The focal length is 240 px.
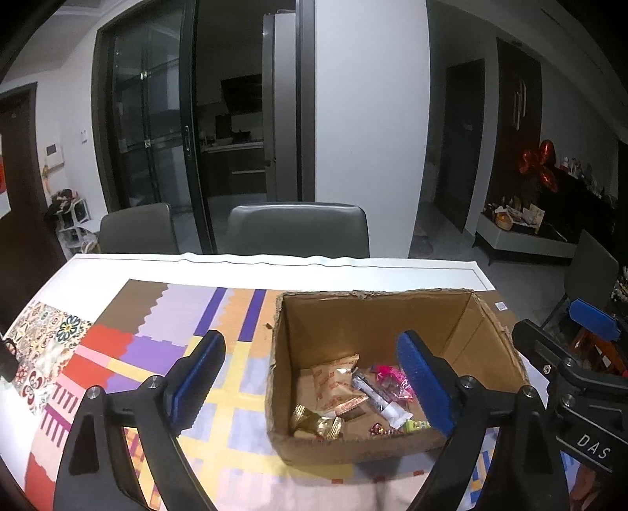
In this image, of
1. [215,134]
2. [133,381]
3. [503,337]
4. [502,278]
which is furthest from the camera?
[215,134]

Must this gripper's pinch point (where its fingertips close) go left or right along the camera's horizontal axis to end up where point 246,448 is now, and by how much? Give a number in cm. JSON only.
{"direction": "left", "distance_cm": 7.9}

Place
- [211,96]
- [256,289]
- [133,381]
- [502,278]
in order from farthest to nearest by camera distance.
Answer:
[211,96] > [502,278] > [256,289] > [133,381]

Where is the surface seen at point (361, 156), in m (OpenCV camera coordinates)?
(0.259, -0.566, 1.130)

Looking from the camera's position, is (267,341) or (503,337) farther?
(267,341)

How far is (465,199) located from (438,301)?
108.63 inches

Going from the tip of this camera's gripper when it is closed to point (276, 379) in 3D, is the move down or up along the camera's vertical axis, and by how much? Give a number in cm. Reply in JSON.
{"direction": "down", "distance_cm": 5.5}

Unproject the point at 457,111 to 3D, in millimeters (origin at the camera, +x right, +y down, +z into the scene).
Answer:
(1825, -1937, 2136)

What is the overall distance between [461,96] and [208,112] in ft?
11.20

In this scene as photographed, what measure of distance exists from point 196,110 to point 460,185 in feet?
9.18

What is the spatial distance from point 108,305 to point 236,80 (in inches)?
132.06

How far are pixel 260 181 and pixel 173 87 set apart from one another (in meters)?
2.10

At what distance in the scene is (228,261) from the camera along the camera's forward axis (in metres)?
0.58

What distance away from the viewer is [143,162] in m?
1.25

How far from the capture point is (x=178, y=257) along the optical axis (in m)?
0.60

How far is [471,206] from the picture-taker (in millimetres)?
2182

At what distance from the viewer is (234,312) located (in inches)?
17.07

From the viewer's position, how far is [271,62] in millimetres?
1032

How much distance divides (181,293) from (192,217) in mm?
1226

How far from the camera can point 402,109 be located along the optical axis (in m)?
0.96

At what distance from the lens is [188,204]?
144.7 centimetres

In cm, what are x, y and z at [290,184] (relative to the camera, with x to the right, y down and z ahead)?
(-12.1, -48.6, 136.9)

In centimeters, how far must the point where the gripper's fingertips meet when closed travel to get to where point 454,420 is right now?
8.9

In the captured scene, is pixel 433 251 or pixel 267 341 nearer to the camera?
pixel 267 341

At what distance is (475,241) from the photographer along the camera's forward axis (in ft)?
6.91

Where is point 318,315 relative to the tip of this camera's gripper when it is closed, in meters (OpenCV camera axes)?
(0.008, 0.016, 0.125)

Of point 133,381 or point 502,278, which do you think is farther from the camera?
point 502,278
